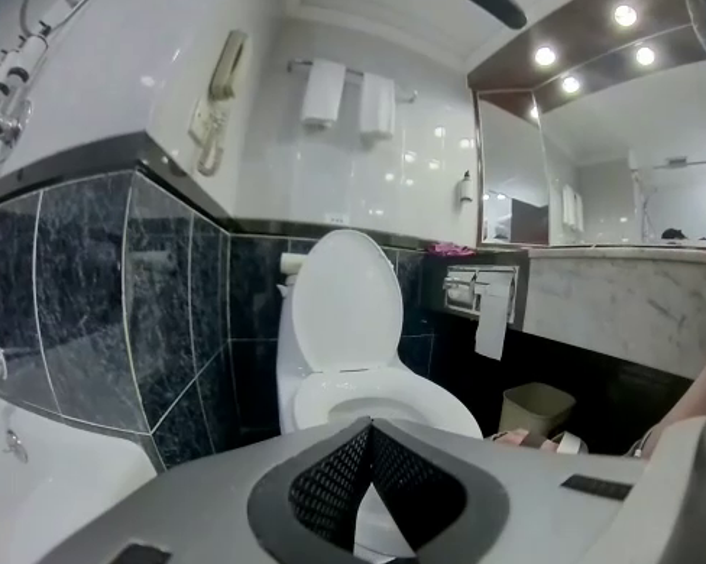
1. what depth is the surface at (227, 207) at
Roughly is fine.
0.72 metres
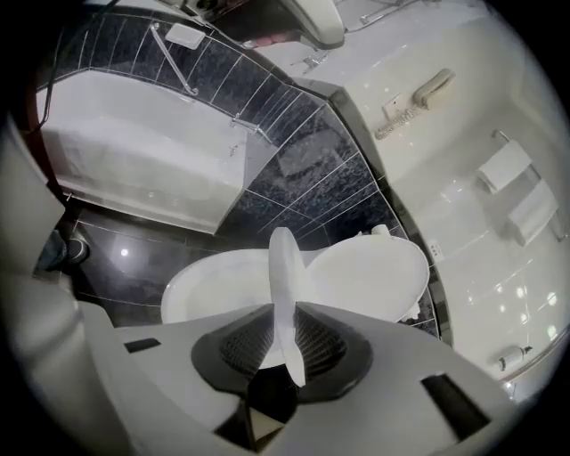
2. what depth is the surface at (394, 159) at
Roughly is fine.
0.47 metres
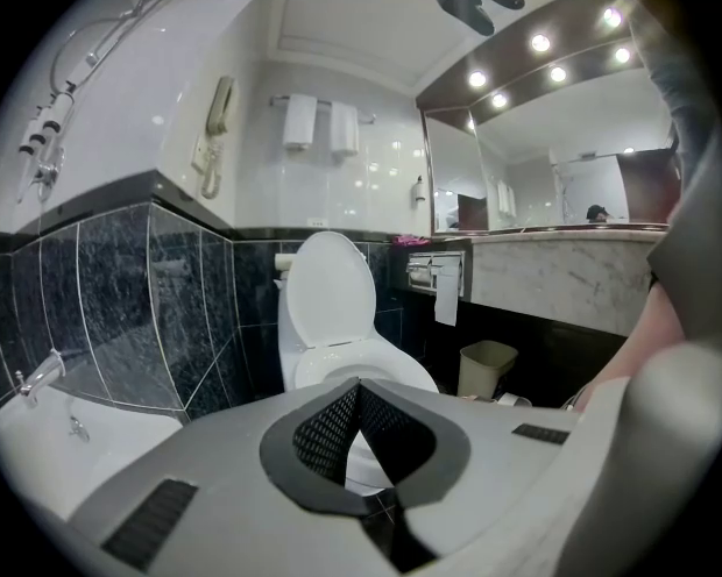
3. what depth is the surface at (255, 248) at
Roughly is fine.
0.75 metres
